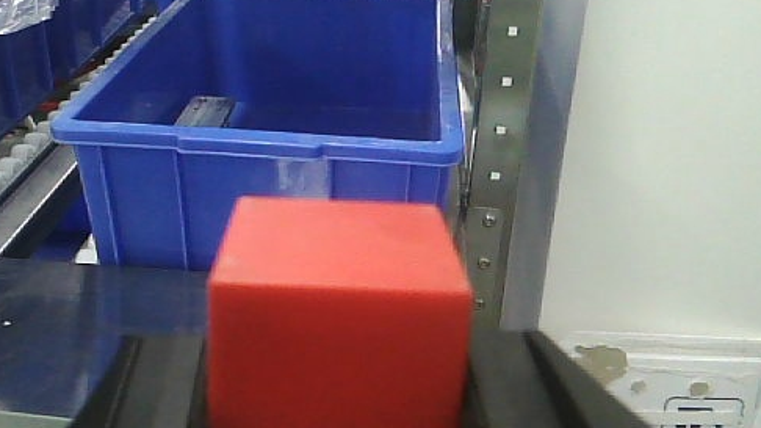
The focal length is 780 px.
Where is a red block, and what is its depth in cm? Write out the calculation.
Location: (342, 300)
Edges: (209, 346), (465, 357)
Size in the image = sqrt((465 - 209)**2 + (357 - 346)**2) = 256 px
Actual size ~ 3.2 cm
Distance from the camera = focal length * actual size / size in the image = 780 * 3.2 / 256 = 9.8 cm
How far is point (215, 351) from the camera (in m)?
0.10
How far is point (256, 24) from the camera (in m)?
1.03
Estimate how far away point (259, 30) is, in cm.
103.6
